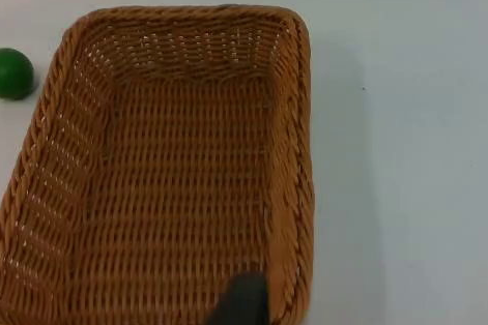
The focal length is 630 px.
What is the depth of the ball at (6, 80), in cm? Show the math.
Actual size ≈ 4.4 cm
Opposite edges: (6, 48), (6, 99)
Size in pixels = 99 - 48 = 51 px
Distance = focal length × actual size / size in pixels = 630 × 4.4 / 51 = 54.4 cm
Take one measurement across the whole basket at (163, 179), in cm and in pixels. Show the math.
Actual size ≈ 19.8 cm
Opposite edges: (8, 186), (313, 192)
Size in pixels = √((313 - 8)² + (192 - 186)²) = 305 px
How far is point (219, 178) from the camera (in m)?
0.483
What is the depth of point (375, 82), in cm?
55.3
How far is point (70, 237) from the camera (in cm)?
44.8
